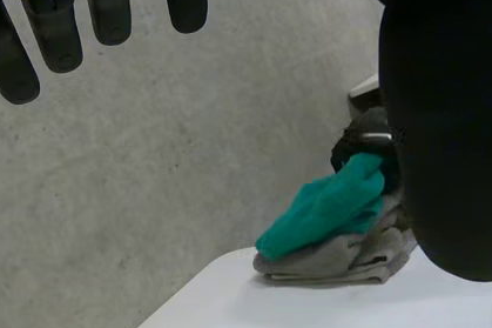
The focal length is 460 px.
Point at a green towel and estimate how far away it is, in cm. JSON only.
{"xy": [342, 202], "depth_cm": 55.2}
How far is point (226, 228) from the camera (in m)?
1.026
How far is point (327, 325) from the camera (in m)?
0.524
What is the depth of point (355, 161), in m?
0.563
